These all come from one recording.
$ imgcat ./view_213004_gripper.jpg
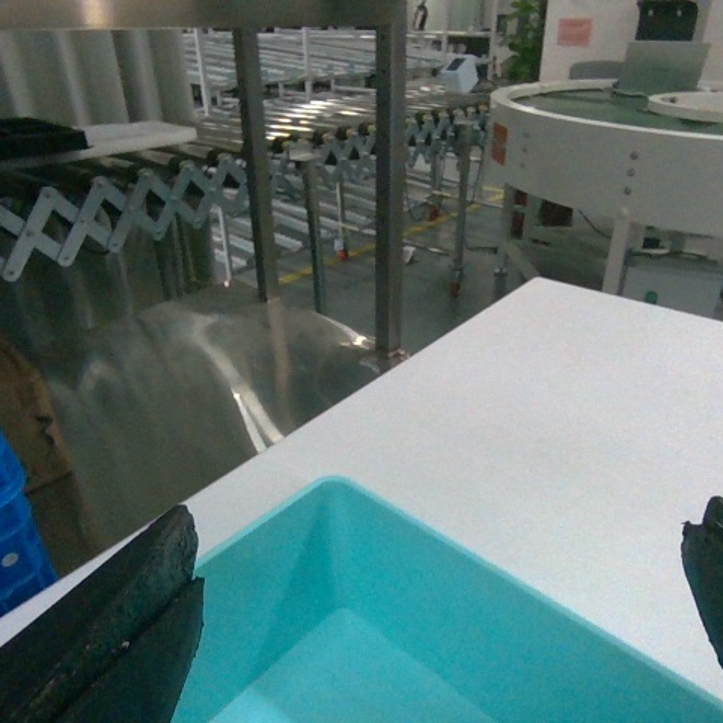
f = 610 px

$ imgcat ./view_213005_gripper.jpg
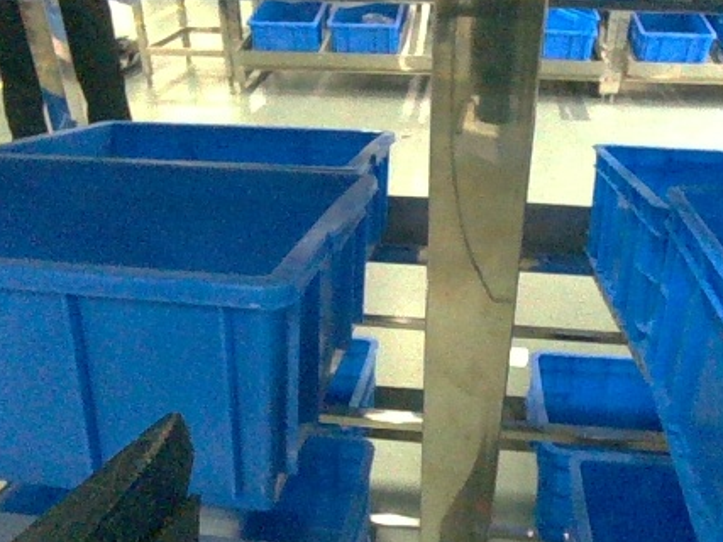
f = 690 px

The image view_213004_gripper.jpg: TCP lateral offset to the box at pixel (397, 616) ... 0.8 cm left
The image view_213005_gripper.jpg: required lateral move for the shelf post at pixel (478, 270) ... right
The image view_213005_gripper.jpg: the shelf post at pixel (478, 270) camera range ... 29.0 cm
